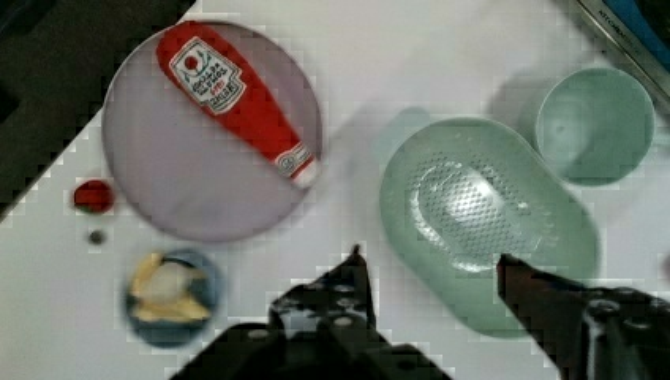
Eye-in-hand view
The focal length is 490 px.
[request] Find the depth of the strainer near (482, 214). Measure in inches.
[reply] 21.7 inches
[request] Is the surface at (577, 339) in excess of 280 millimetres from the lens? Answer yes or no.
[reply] No
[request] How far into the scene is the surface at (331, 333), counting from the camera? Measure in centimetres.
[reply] 10.5 centimetres
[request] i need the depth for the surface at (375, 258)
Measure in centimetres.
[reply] 57.8 centimetres
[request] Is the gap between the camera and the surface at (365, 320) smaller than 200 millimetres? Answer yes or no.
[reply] Yes
